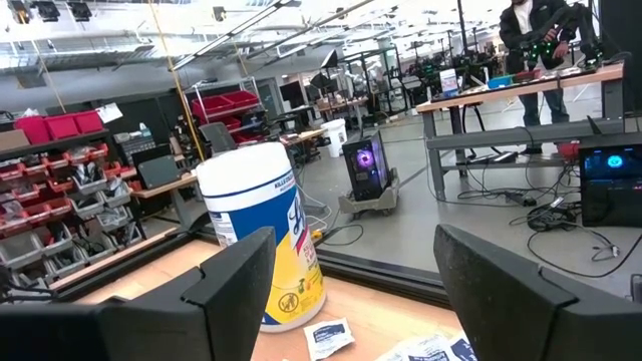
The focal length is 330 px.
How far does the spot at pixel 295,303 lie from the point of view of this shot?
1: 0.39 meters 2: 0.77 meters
1
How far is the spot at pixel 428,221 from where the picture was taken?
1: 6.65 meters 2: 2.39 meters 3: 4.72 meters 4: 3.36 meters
2
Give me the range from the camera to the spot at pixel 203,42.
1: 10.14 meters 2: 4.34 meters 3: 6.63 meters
2
